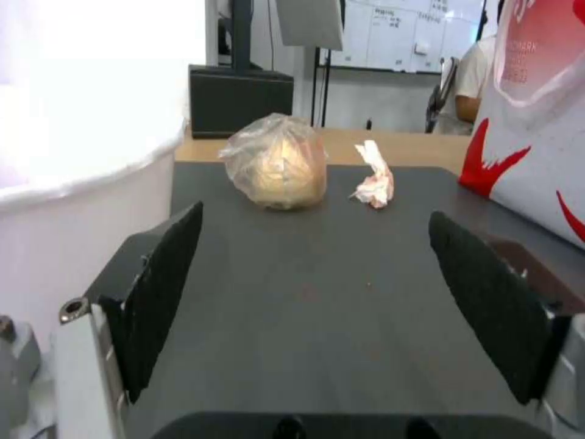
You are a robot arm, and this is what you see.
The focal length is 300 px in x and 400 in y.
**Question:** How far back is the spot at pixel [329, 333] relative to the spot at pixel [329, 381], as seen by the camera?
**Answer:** Relative to the spot at pixel [329, 381], the spot at pixel [329, 333] is further back by 3.1cm.

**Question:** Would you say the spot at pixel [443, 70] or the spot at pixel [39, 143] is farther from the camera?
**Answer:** As for the spot at pixel [443, 70] and the spot at pixel [39, 143], the farther away is the spot at pixel [443, 70].

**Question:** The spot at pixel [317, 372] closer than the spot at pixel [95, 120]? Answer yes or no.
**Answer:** yes

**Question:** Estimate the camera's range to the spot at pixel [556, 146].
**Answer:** The camera is separated from the spot at pixel [556, 146] by 31.3cm.

